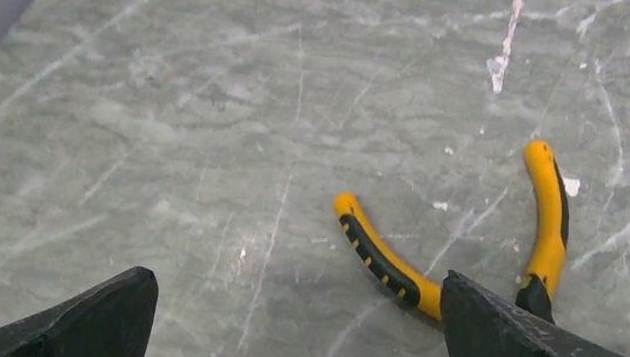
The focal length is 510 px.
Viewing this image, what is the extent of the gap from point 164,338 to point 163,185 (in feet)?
0.250

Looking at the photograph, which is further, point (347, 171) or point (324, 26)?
point (324, 26)

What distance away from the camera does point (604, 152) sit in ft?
0.884

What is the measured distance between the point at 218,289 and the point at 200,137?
8.3 centimetres

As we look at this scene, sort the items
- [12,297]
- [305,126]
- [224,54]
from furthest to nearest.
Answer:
[224,54]
[305,126]
[12,297]

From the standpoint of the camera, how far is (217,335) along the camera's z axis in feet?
0.715

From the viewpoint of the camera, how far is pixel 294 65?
11.55 inches

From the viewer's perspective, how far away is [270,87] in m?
0.285

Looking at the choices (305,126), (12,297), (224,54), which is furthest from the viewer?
(224,54)

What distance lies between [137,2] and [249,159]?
0.431 ft

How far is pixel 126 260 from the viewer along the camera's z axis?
0.767 feet

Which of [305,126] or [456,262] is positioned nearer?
[456,262]

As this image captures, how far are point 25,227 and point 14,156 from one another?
43 mm

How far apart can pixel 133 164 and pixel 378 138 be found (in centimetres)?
12.7

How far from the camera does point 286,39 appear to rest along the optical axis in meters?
0.302

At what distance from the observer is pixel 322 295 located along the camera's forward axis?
0.747 feet

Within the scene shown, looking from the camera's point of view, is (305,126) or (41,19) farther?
(41,19)

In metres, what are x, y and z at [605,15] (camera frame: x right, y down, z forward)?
(0.180, -0.100, 0.319)

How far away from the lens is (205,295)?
0.744ft

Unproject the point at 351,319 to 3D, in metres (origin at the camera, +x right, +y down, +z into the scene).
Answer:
(0.016, 0.063, 0.222)

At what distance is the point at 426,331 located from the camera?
0.220m

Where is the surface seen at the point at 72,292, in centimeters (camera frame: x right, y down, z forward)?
(-11.0, 5.2, 22.6)

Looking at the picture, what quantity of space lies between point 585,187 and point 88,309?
0.243 m
